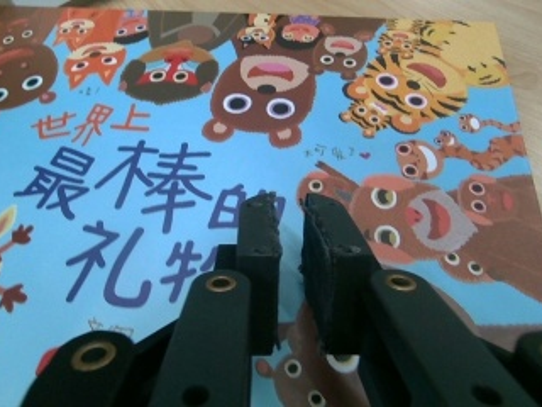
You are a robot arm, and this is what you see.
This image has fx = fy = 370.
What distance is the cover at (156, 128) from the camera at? Approximately 14.7 centimeters
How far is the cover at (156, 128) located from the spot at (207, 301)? Approximately 10.2 centimeters
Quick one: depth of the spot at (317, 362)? Approximately 10.0 centimeters
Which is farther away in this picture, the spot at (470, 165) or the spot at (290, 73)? The spot at (290, 73)
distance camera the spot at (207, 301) Approximately 6.5 centimeters
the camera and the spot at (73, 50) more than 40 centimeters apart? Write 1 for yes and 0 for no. 0
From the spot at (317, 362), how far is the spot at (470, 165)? Approximately 8.6 centimeters
